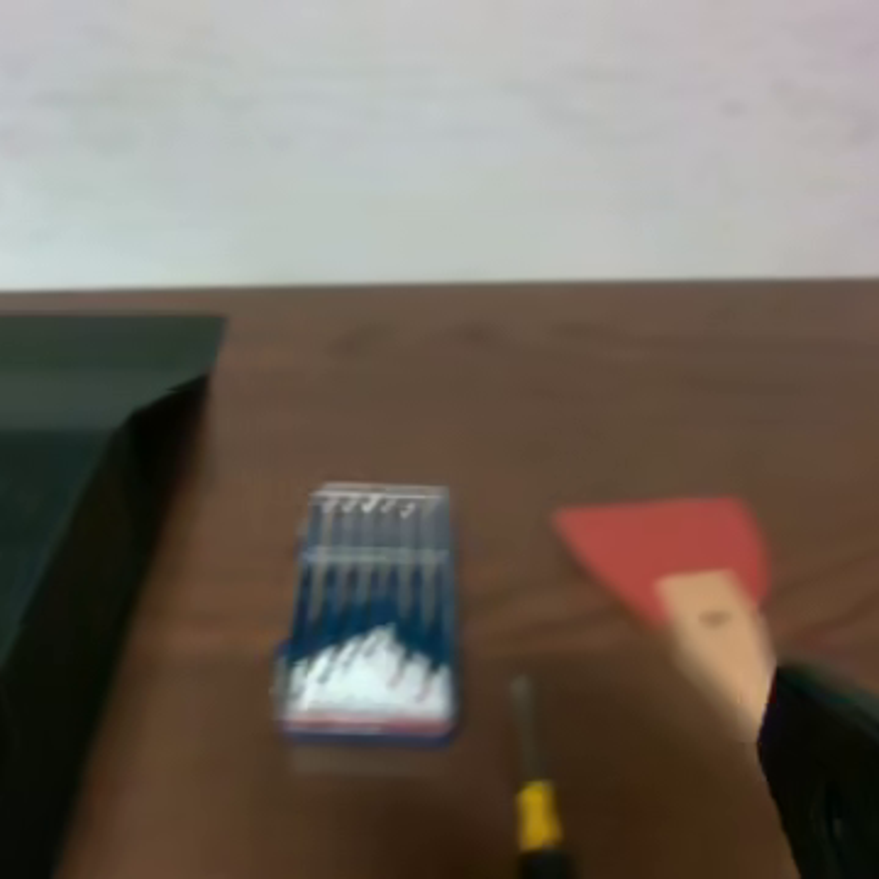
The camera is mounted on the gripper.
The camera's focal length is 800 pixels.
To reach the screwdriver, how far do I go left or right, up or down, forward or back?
54 millimetres to the right, 166 millimetres down and 115 millimetres forward to get there.
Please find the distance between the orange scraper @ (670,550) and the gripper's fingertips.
Looks like 312 millimetres.
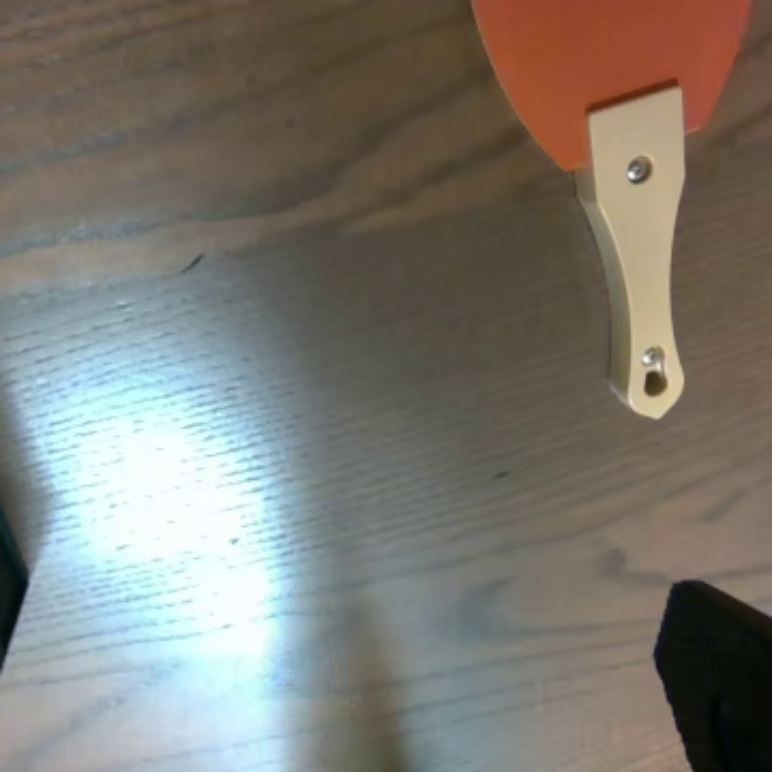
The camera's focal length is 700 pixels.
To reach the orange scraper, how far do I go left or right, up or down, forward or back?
95 millimetres to the right, 72 millimetres up and 182 millimetres forward to get there.
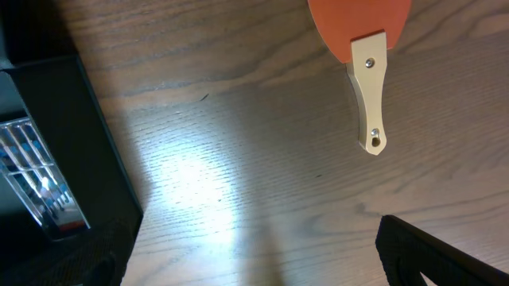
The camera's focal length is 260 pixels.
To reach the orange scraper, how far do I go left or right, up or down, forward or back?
95 millimetres to the right, 72 millimetres up and 182 millimetres forward to get there.
